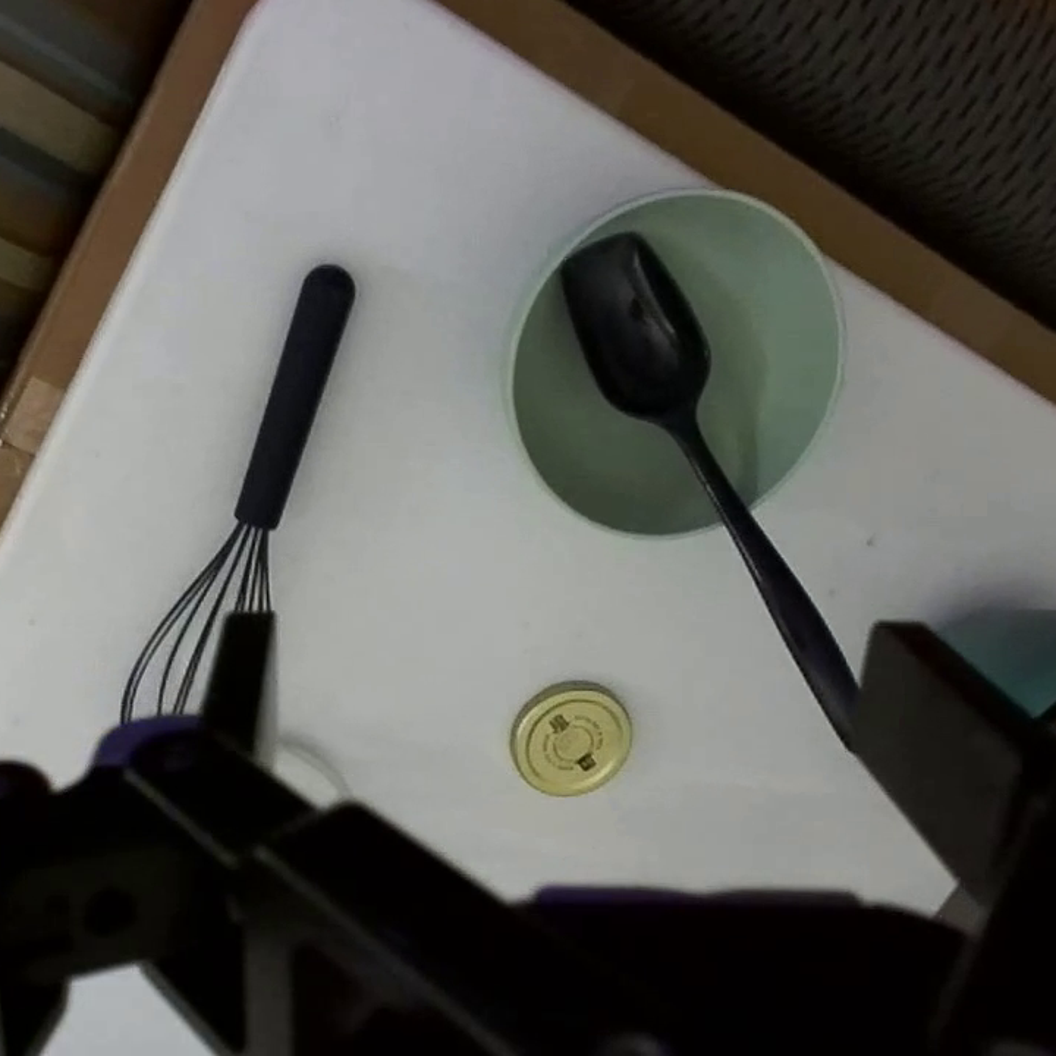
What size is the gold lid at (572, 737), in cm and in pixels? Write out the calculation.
Physical size ≈ 6.4 cm
Opposite edges: (528, 782), (612, 698)
Apparent size = √((612 - 528)² + (782 - 698)²) = 119 px
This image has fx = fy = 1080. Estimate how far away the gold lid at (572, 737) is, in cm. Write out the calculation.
Depth = focal length · physical size / apparent size = 1080 · 6.4 / 119 = 58.1 cm
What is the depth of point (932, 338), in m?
0.555
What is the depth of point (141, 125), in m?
0.499
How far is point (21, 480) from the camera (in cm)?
52.6
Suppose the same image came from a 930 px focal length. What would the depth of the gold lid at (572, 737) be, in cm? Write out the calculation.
Depth = focal length · physical size / apparent size = 930 · 6.4 / 119 = 50.0 cm
